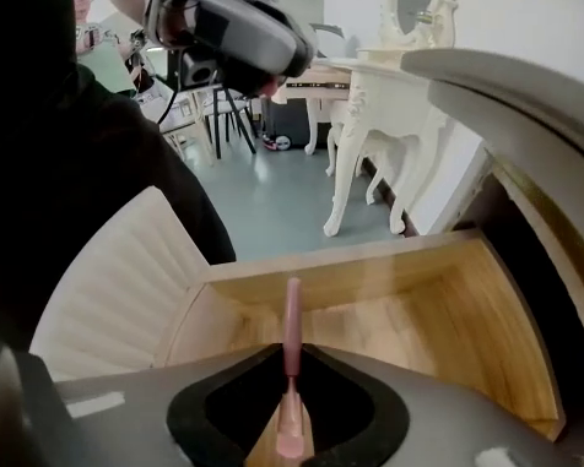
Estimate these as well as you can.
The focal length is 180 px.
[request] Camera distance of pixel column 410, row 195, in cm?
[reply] 82.9 cm.
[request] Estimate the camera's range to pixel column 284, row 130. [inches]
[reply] 69.5 in.
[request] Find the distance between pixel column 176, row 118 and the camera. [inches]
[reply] 64.7 in.
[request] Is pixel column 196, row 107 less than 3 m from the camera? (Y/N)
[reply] Y.
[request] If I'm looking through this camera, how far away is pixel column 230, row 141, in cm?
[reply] 217.7 cm.
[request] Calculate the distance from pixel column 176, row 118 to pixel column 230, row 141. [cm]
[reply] 69.1 cm.
